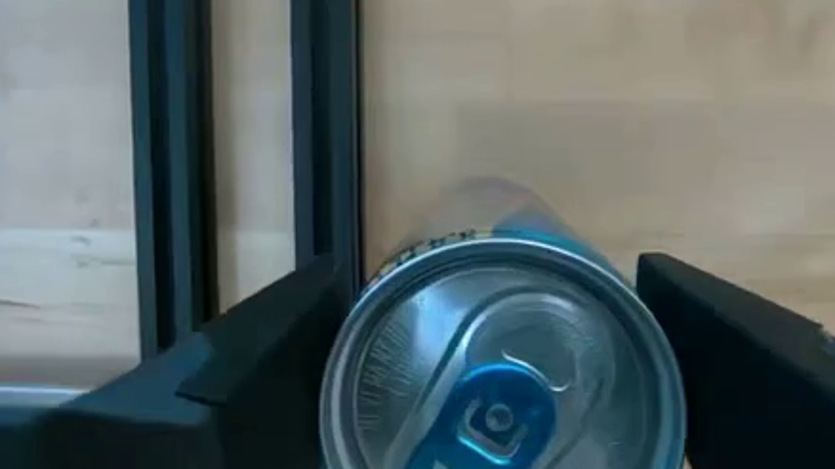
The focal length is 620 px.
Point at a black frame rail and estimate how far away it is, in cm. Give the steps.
Pixel: (176, 269)
Edges: (132, 92), (210, 90)
Apparent size = √((210 − 132)² + (92 − 90)²) = 78 px
Physical size ≈ 2.6 cm
Depth = focal length × physical size ÷ apparent size = 620 × 2.6 ÷ 78 = 20.7 cm
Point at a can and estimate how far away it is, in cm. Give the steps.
Pixel: (506, 403)
Edges: (334, 346), (670, 346)
Apparent size = 670 − 334 = 336 px
Physical size ≈ 4.5 cm
Depth = focal length × physical size ÷ apparent size = 620 × 4.5 ÷ 336 = 8.3 cm
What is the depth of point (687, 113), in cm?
21.5
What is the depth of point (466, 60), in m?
0.219
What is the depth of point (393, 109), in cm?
22.2
